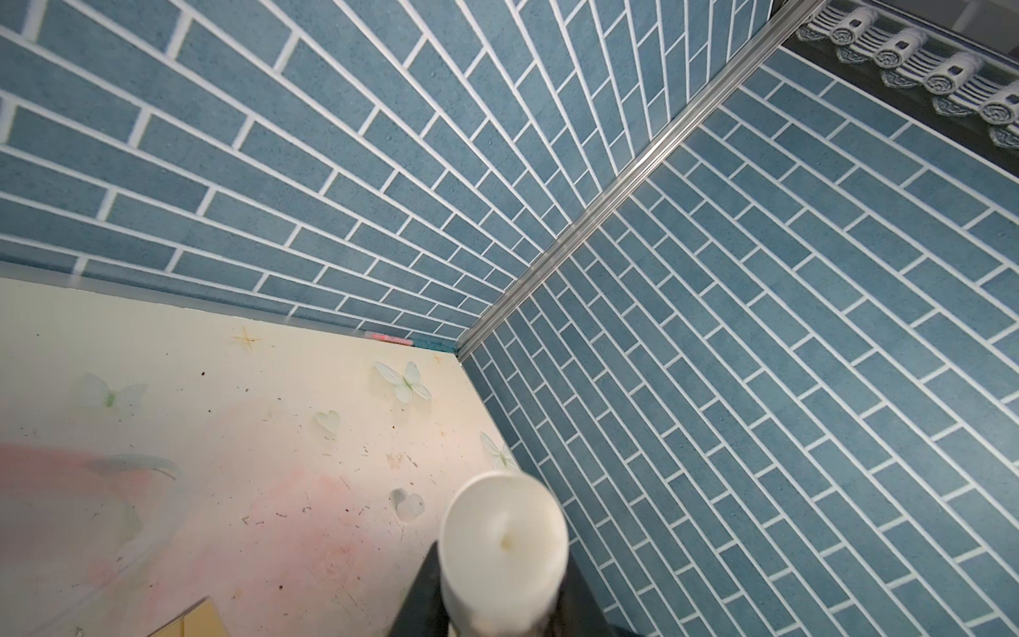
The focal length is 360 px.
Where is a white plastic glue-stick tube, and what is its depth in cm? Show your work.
Position in the image: (504, 540)
Opposite edges: (438, 554), (568, 554)
Size in pixels = 568 − 438 = 130 px
Real size ≈ 2.4 cm
Depth = focal length × real size ÷ size in pixels = 360 × 2.4 ÷ 130 = 6.6 cm
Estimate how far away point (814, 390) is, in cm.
56.2
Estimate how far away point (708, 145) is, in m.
0.672
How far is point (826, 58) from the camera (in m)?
0.600
